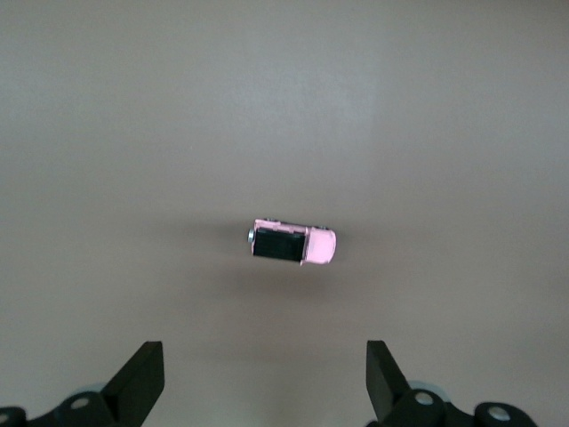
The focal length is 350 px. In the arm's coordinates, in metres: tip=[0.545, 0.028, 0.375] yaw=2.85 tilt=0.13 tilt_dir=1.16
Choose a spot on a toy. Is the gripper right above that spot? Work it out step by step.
Toy: pixel (293, 243)
Going straight down, the gripper lands at: (284, 205)
Offset right in the picture ≈ 0.014 m
Offset up in the picture ≈ -0.046 m
Picture right, in the arm's axes = (cos(yaw), sin(yaw)) = (cos(2.85), sin(2.85)) = (-0.958, 0.287)
Picture up, in the arm's axes = (-sin(yaw), cos(yaw)) = (-0.287, -0.958)
Move = offset right × picture right + offset up × picture up = 0.014 × (-0.958, 0.287) + (-0.046) × (-0.287, -0.958) = (0.000, 0.048) m
Goal = tip + move = (0.545, 0.028) + (0.000, 0.048) = (0.545, 0.076) m
Length of the move = √(0.000² + 0.048²) = 0.048 m
Lined up (within 0.02 m)? 0.048 ≥ 0.02, so no
